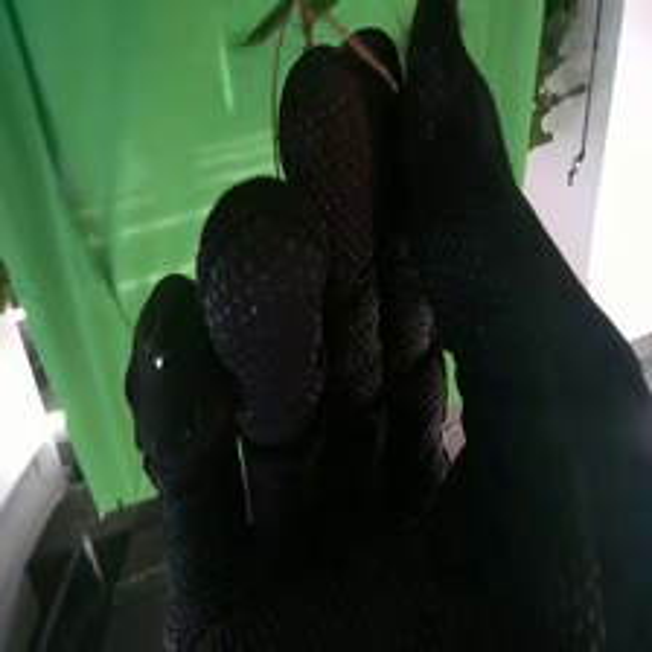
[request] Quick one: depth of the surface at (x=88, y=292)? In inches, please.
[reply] 45.0 inches
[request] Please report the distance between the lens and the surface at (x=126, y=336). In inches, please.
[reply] 47.9 inches
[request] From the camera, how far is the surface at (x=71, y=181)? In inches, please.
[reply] 41.6 inches
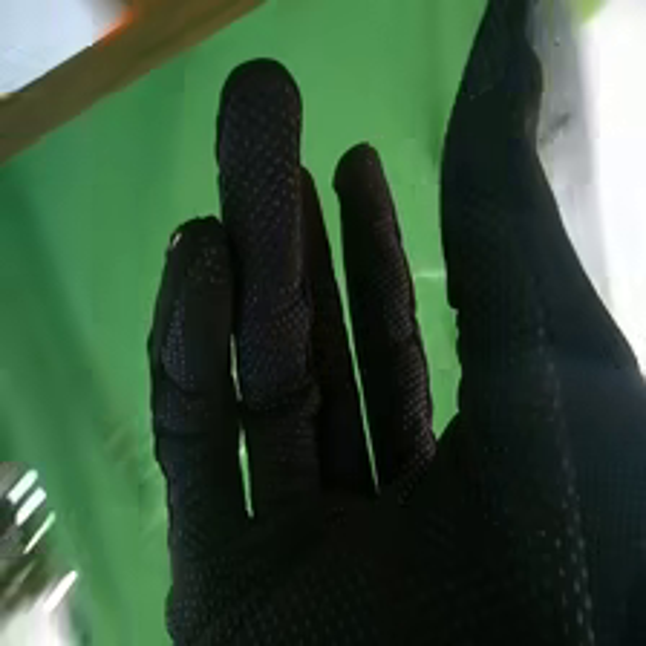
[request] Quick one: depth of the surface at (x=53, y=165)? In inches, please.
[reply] 13.5 inches
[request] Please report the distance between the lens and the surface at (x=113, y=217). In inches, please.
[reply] 14.5 inches
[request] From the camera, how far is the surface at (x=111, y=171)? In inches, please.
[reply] 14.2 inches
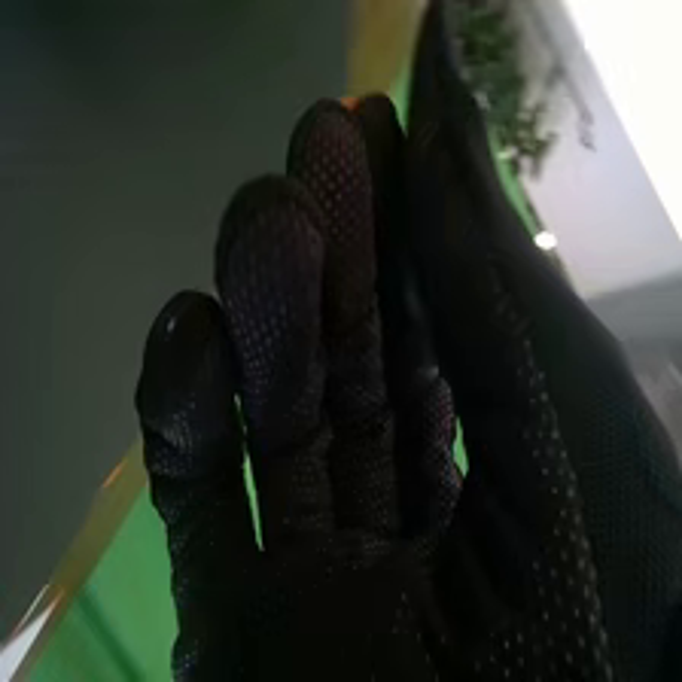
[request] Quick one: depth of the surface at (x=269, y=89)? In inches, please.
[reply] 9.2 inches
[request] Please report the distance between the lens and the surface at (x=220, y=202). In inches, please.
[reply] 9.9 inches
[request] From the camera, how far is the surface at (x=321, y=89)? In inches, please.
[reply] 11.1 inches
